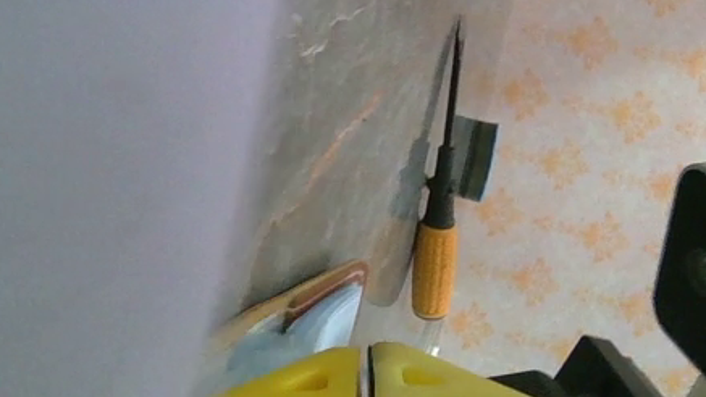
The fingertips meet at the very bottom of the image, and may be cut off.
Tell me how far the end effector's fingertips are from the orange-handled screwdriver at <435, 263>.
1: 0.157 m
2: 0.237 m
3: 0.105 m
2

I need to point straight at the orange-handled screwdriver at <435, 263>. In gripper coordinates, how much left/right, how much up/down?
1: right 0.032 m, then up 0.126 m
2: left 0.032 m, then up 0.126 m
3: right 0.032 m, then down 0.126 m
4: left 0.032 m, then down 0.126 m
3

